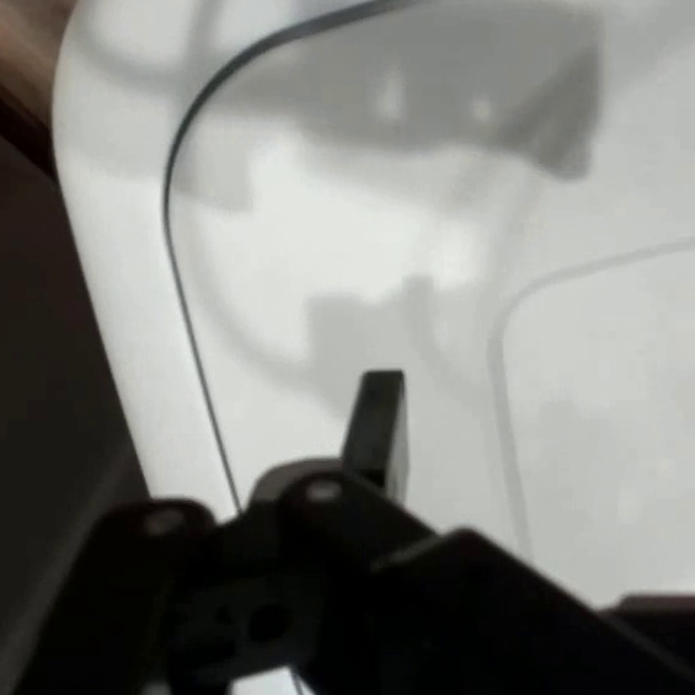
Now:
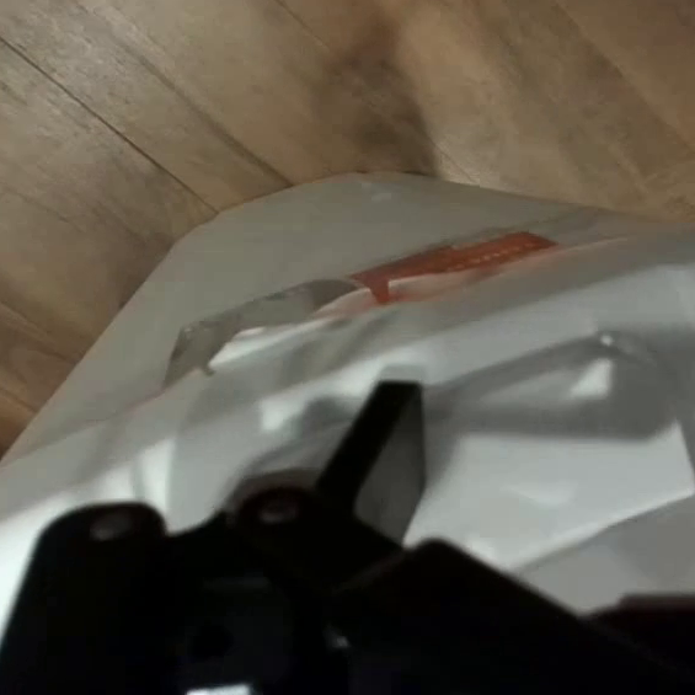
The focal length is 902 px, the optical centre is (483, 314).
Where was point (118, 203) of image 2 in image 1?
out of view
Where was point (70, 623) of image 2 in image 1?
on the gripper
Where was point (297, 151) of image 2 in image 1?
out of view
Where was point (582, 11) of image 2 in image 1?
out of view
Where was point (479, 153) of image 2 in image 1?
out of view
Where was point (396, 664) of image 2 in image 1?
on the gripper
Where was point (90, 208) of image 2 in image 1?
out of view
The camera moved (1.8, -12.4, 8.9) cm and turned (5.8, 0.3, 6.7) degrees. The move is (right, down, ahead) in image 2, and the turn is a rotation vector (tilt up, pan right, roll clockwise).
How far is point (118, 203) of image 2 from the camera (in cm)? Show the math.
Same point in image 1: out of view, so can't triangulate
Estimated depth ≈ 67.5 cm
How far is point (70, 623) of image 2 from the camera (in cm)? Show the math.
Same point in image 1: it moves with the camera, so can't triangulate
Estimated depth ≈ 9.0 cm
